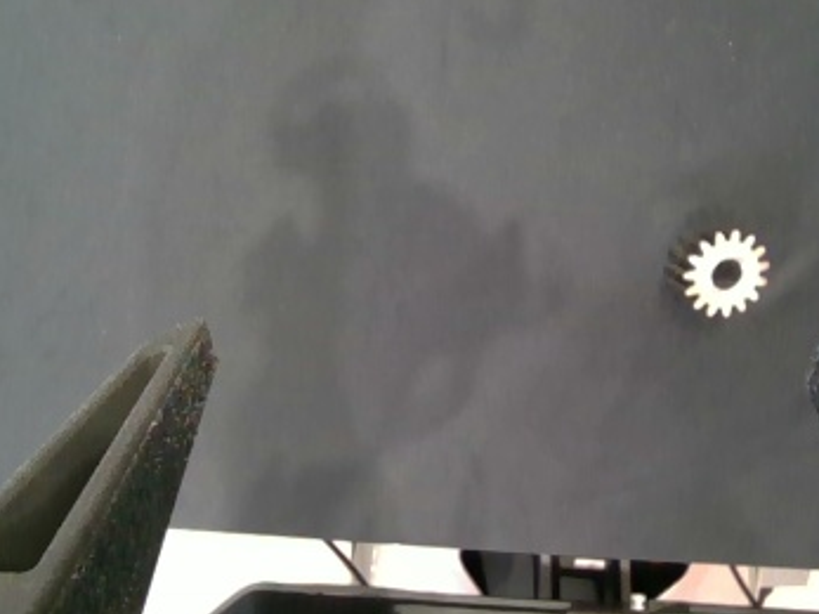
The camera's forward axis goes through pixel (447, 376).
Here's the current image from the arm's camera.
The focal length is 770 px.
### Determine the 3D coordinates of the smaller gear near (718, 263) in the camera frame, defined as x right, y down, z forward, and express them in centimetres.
[13.2, -5.6, 37.4]

